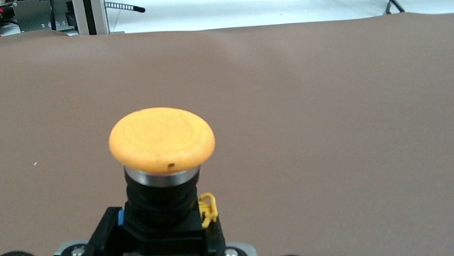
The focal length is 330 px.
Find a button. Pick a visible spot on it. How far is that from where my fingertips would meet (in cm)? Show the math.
Where the fingertips would meet: at (162, 248), depth ~ 16.4 cm
Button: at (162, 162), depth ~ 11.1 cm
Ahead = object depth - fingertip depth = 11.1 - 16.4 = -5.3 cm
Right of the fingertips ~ 0.4 cm
Down from the fingertips ~ -4.9 cm
Straight-line distance = sqrt(ahead**2 + right**2 + down**2) = sqrt((-5.3)**2 + 0.4**2 + (-4.9)**2) = 7.2 cm
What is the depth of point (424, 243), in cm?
18.8
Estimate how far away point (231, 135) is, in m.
0.280
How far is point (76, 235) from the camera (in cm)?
20.1
